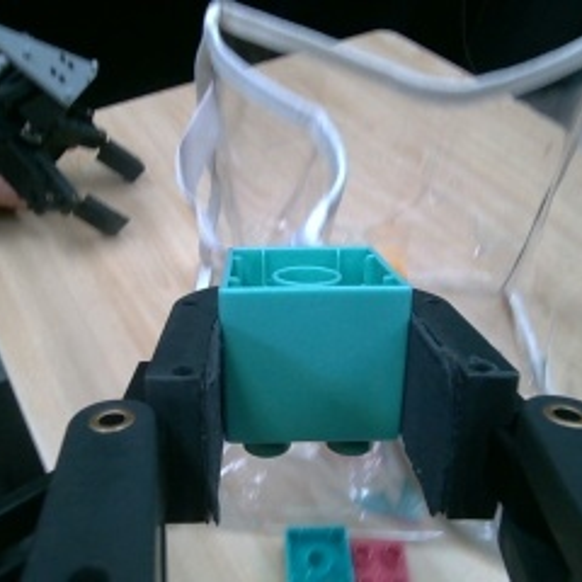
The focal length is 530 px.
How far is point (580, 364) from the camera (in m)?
0.369
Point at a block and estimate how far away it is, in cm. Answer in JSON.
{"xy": [311, 352], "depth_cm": 8.9}
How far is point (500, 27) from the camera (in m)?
1.569
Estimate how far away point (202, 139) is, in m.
0.264
